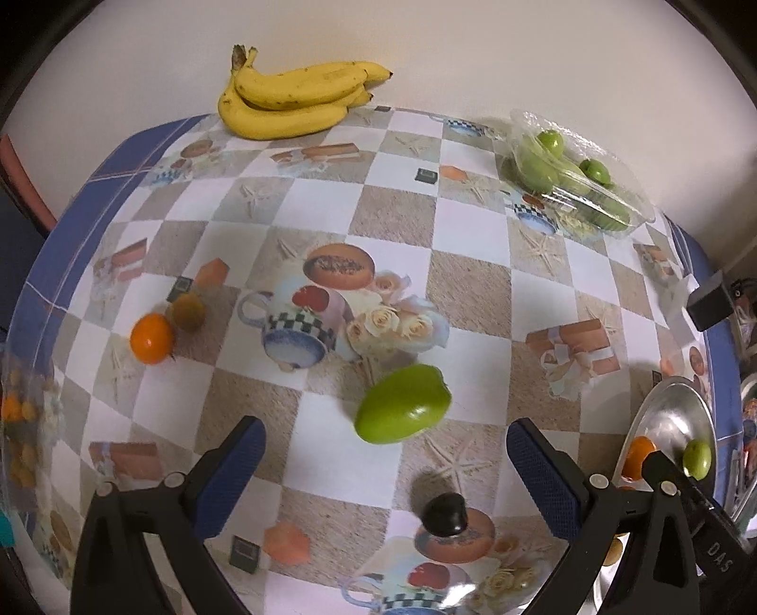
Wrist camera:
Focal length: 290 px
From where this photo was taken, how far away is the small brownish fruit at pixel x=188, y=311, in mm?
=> approximately 171 millimeters
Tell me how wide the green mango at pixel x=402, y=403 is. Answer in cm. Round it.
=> approximately 3 centimeters
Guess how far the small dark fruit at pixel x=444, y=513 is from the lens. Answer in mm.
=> approximately 135 millimeters
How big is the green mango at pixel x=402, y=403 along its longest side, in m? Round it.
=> approximately 0.05 meters
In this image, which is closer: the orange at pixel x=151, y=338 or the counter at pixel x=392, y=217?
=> the orange
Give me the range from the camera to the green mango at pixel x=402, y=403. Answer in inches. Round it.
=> approximately 6 inches
